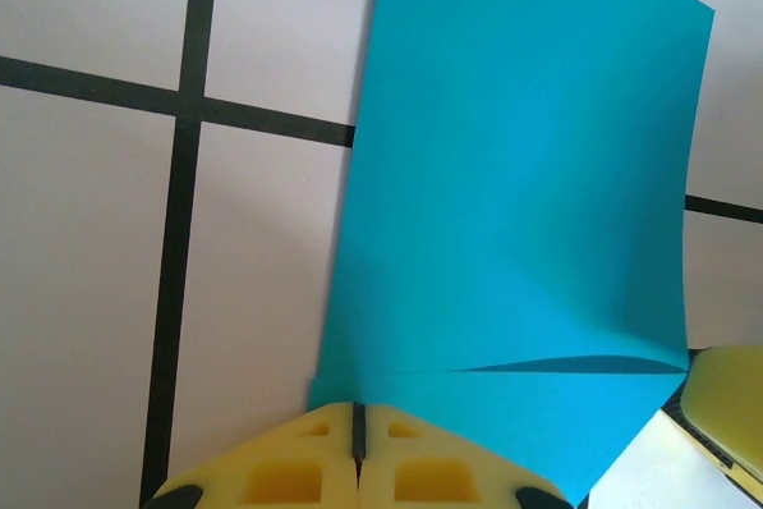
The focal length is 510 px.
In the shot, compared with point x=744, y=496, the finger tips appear higher.
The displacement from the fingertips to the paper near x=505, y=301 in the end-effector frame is 3 cm to the right, 2 cm up and 2 cm forward.
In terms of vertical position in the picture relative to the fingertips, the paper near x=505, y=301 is further up.
